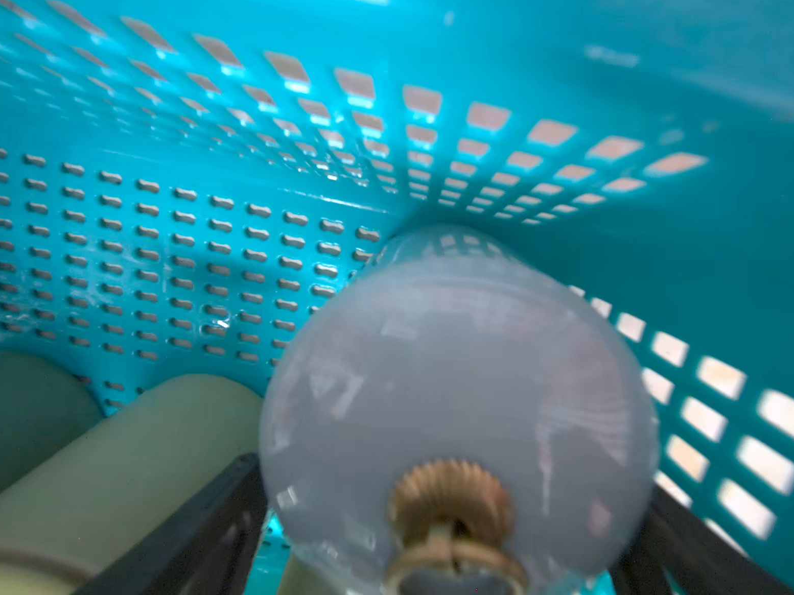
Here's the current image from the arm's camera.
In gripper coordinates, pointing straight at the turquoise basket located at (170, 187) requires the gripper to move up.
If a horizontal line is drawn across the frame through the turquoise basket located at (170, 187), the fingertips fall below it.
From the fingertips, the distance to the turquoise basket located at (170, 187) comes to 14.5 centimetres.
